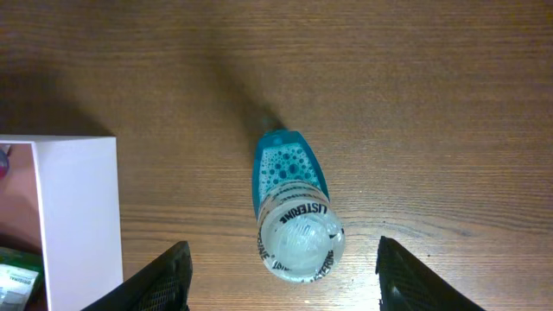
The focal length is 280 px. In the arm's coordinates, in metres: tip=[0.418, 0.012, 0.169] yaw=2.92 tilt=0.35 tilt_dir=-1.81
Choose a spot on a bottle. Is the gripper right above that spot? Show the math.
Bottle: at (300, 236)
Going straight down, the gripper lands at: (273, 253)
Error right in the picture: about 0.009 m
Error up in the picture: about 0.006 m
Picture right, in the arm's axes = (cos(yaw), sin(yaw)) = (cos(2.92), sin(2.92)) = (-0.976, 0.220)
Picture up, in the arm's axes = (-sin(yaw), cos(yaw)) = (-0.220, -0.976)
Move = error right * picture right + error up * picture up = 0.009 * (-0.976, 0.220) + 0.006 * (-0.220, -0.976) = (-0.010, -0.004) m
Goal = tip + move = (0.418, 0.012) + (-0.010, -0.004) = (0.408, 0.008) m
Distance to move = sqrt((-0.010)^2 + (-0.004)^2) = 0.011 m
Lined up (within 0.02 m)? 0.011 < 0.02, so yes
